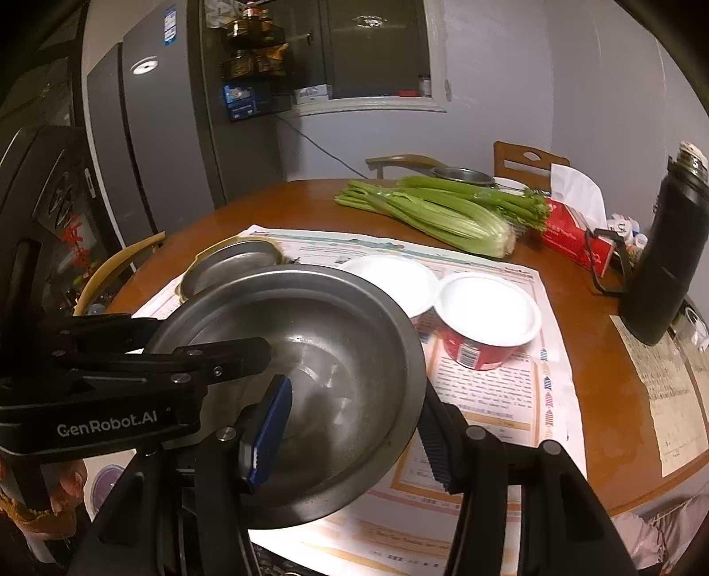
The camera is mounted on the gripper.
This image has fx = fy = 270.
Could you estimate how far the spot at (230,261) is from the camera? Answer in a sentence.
Its depth is about 37 cm.
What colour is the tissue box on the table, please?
The tissue box is red.
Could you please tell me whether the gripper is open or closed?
It is open, around a metal bowl.
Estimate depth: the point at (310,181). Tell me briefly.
Roughly 79 cm from the viewpoint.
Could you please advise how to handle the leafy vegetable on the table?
Grip it gently to avoid crushing the stalks.
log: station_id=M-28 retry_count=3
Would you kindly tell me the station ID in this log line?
M-28
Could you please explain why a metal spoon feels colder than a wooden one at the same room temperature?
Metal conducts heat away from your hand faster than wood does.
